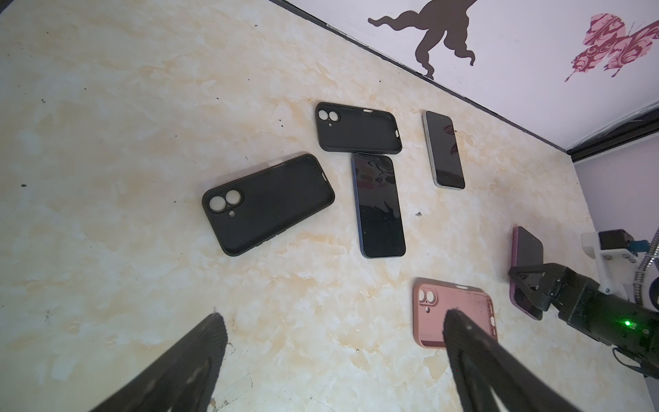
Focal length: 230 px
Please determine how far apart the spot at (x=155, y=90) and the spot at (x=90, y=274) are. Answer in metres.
About 0.194 metres.
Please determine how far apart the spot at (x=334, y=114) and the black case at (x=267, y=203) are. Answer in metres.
About 0.174 metres.
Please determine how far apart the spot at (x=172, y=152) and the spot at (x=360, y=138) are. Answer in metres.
About 0.251 metres.
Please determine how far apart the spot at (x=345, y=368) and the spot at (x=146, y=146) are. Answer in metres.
About 0.317 metres.
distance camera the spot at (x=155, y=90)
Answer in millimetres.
About 270 millimetres.
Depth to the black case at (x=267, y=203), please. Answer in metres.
About 0.278 metres.
